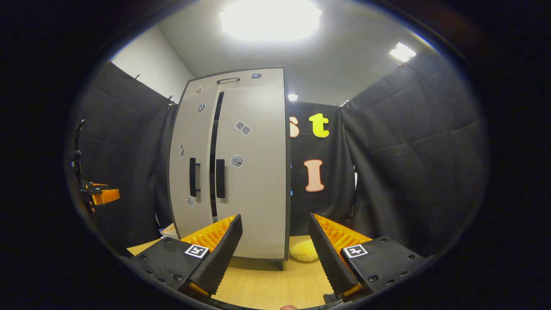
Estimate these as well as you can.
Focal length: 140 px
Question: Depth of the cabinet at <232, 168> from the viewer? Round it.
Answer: The range from the camera to the cabinet at <232, 168> is 42 cm.

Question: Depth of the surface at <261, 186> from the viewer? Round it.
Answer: The range from the camera to the surface at <261, 186> is 43 cm.

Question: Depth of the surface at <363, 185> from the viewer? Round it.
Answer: The range from the camera to the surface at <363, 185> is 90 cm.

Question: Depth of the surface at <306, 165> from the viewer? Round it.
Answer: The range from the camera to the surface at <306, 165> is 116 cm.

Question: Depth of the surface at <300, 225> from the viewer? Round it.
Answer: The range from the camera to the surface at <300, 225> is 108 cm.

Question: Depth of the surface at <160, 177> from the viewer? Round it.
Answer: The range from the camera to the surface at <160, 177> is 88 cm.

